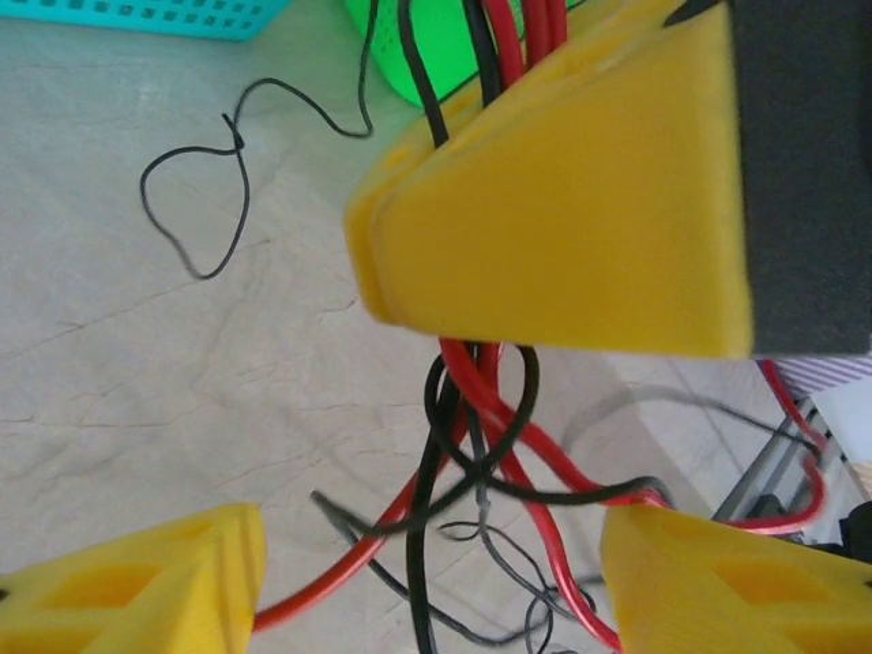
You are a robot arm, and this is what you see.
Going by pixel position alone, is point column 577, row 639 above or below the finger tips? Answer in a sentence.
In the image, point column 577, row 639 is below the finger tips.
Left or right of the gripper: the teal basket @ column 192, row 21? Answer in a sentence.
The teal basket @ column 192, row 21 is positioned to the gripper's left.
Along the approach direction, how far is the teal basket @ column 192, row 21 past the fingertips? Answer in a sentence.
The teal basket @ column 192, row 21 lies ahead of the gripper tips, along the gripper axis, by 25.3 centimetres.
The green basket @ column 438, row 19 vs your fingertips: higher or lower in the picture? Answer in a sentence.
In the picture, the green basket @ column 438, row 19 appears higher than the fingertips.
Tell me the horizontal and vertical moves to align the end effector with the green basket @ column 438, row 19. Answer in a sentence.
Relative to where the gripper currently aims, the green basket @ column 438, row 19 lies 0.6 centimetres to the right and 9.8 centimetres up.
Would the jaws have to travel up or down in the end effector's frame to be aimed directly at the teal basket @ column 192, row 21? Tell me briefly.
It's up.
